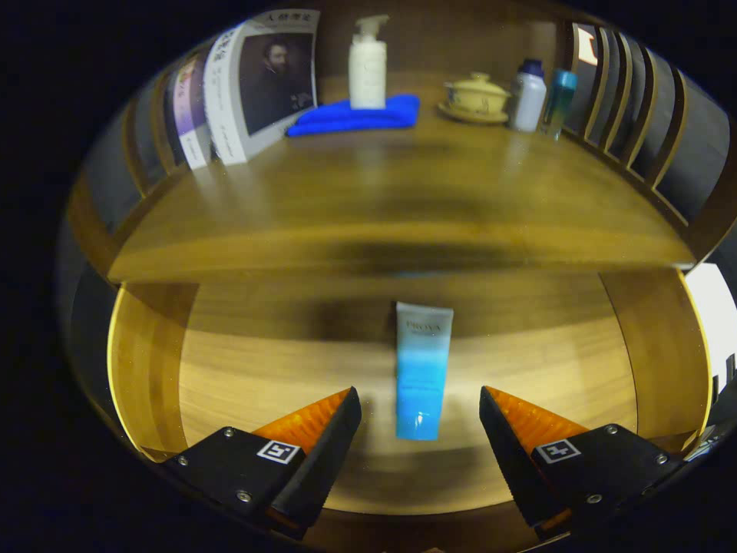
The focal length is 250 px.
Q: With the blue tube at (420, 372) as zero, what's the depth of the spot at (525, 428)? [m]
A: -0.097 meters
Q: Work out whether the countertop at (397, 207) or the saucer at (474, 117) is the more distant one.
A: the saucer
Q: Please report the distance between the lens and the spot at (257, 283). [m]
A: 0.246 meters
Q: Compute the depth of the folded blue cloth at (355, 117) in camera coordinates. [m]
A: 0.214 meters
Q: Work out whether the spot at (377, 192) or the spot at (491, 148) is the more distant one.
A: the spot at (491, 148)
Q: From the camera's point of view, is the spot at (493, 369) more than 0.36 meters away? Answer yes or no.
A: no
